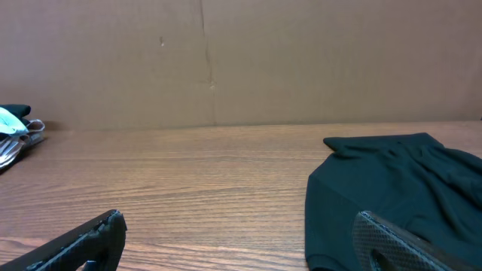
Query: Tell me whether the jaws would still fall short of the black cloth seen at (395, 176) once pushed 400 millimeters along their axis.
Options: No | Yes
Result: No
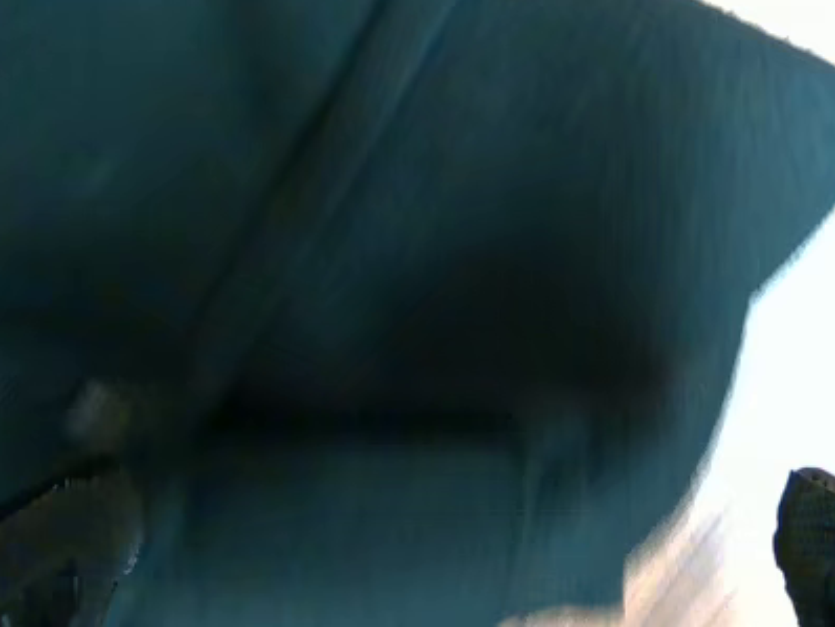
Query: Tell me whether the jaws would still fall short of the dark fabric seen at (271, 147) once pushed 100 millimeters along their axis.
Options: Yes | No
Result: No
